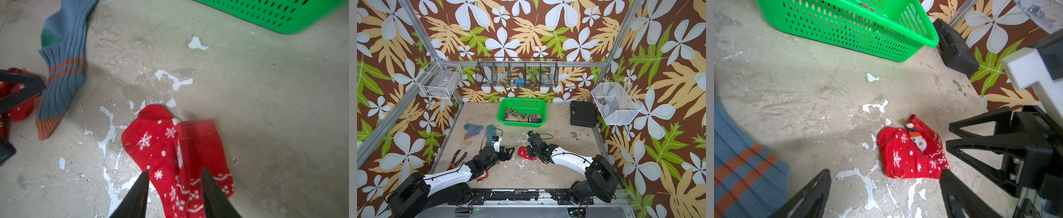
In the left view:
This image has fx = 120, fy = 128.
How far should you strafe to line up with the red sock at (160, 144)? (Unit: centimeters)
The off-center distance of the red sock at (160, 144) from the gripper centerline is 1.9 cm left.

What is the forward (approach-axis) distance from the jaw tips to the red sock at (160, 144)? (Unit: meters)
To be level with the red sock at (160, 144), the gripper must still advance 0.068 m.

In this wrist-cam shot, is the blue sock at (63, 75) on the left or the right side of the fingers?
To bring the tool in line with the blue sock at (63, 75), nudge it left.

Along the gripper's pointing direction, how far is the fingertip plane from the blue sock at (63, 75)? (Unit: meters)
Along where the gripper points, the separation between its tips and the blue sock at (63, 75) is 0.137 m.

